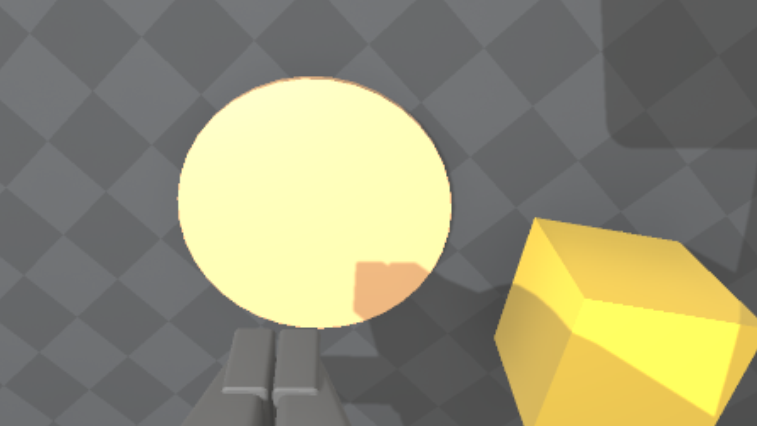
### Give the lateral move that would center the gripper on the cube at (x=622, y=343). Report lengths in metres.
right by 0.089 metres

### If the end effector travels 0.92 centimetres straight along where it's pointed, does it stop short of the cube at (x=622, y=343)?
yes

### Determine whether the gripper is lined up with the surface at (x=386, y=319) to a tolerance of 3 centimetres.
no

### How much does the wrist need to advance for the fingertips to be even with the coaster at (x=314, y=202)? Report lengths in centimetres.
~7.0 centimetres

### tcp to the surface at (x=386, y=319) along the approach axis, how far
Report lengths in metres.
~0.071 metres

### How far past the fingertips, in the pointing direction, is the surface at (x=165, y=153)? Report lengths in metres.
~0.076 metres

